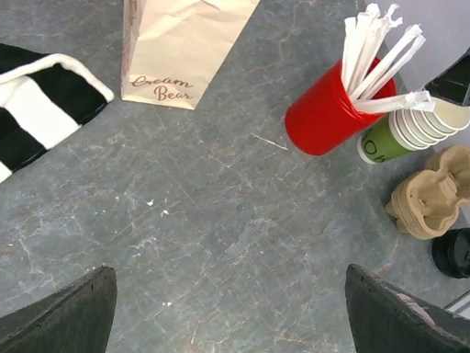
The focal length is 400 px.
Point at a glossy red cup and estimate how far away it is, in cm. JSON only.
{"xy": [323, 119], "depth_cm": 60.8}
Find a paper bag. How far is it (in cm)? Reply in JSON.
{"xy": [180, 32], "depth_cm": 45.4}
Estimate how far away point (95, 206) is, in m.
0.536
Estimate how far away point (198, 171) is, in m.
0.606
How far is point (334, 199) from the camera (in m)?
0.692
